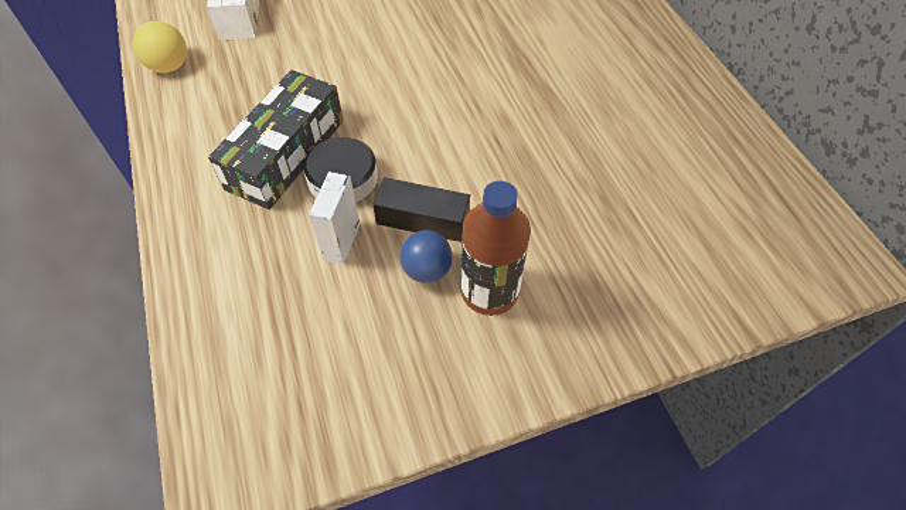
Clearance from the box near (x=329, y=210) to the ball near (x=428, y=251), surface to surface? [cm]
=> 6
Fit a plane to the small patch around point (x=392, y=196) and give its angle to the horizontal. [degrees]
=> 0
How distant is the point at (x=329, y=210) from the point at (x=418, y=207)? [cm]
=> 11
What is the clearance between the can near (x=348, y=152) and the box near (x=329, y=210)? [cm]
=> 2
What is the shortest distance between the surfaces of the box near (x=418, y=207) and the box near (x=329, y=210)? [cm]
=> 2
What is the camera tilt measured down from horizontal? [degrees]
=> 57
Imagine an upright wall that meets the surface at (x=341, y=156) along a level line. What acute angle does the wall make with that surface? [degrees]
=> 90
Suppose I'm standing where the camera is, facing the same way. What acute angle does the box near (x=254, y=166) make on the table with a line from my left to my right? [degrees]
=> 64
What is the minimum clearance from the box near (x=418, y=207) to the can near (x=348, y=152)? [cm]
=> 2
